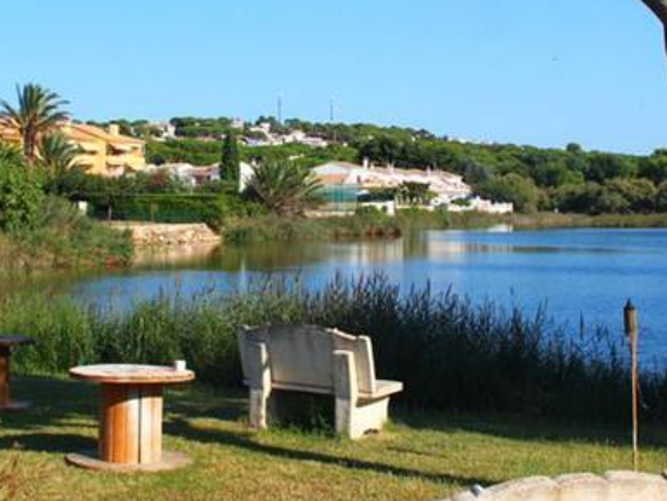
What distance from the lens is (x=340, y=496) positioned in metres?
7.15

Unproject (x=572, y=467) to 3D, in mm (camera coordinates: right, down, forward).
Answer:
(1625, 1470, 8406)

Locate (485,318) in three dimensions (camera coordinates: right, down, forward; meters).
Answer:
(1.66, 0.73, 13.39)

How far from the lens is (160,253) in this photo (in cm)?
5721

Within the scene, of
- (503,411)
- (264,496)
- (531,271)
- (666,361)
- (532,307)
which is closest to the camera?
(264,496)

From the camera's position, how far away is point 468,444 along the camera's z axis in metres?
9.33

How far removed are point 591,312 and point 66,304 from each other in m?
13.8

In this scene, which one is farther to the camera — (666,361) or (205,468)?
(666,361)

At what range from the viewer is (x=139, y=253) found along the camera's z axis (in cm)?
5539

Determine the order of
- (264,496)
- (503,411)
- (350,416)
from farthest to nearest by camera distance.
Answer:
(503,411) > (350,416) > (264,496)

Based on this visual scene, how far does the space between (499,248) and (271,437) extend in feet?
167

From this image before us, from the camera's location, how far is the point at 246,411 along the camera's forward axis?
35.4ft

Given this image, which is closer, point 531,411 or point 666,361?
point 531,411

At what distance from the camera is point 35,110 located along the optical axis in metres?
75.5

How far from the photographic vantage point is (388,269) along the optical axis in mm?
40072

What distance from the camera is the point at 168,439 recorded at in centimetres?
902

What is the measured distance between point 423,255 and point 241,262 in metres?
9.17

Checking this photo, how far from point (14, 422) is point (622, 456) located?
4659 mm

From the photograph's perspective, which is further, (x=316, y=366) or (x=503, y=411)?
(x=503, y=411)

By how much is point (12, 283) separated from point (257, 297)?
22289mm

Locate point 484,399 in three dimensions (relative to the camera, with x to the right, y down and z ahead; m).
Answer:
(1.47, 1.45, 11.99)

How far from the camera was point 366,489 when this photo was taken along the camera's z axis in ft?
24.2

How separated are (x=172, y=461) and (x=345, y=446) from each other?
1452mm
